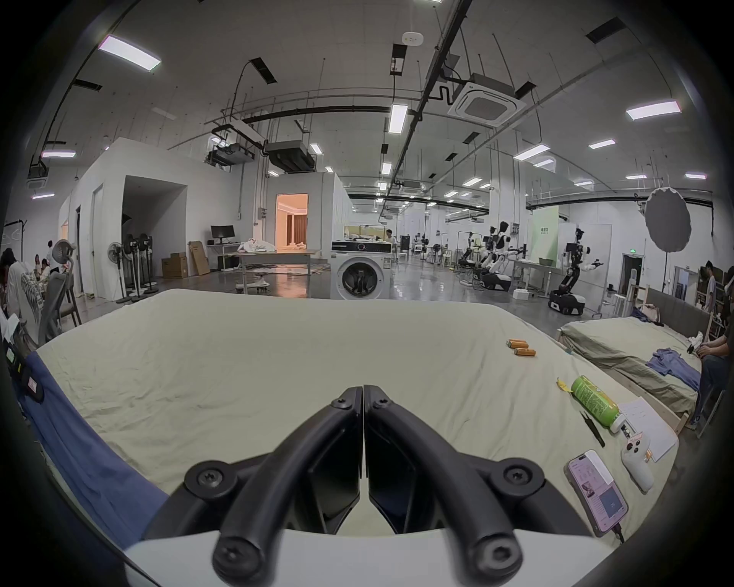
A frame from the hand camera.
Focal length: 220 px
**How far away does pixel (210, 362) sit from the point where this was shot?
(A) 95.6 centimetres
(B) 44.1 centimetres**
(B) 44.1 centimetres

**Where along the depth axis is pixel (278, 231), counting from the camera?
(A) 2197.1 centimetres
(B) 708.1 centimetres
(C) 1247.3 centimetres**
(B) 708.1 centimetres

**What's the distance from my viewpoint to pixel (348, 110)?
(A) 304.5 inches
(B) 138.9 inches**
(B) 138.9 inches

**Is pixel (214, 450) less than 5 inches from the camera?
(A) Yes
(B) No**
(B) No

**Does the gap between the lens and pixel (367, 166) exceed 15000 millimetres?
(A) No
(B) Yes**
(A) No

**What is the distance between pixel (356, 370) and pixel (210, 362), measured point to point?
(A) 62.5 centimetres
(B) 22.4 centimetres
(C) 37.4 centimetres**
(C) 37.4 centimetres

